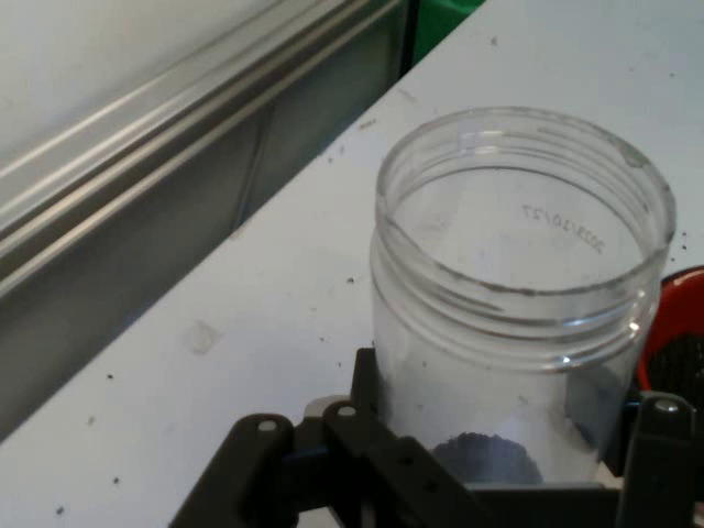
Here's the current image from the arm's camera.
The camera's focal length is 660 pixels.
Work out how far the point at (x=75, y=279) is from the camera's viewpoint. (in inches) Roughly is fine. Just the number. 25
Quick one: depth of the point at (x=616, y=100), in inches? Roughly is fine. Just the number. 22
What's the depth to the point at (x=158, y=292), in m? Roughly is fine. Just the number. 0.78
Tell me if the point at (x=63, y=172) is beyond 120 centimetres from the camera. no
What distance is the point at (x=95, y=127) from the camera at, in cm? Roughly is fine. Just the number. 52
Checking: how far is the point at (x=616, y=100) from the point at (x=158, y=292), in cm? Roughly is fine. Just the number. 53
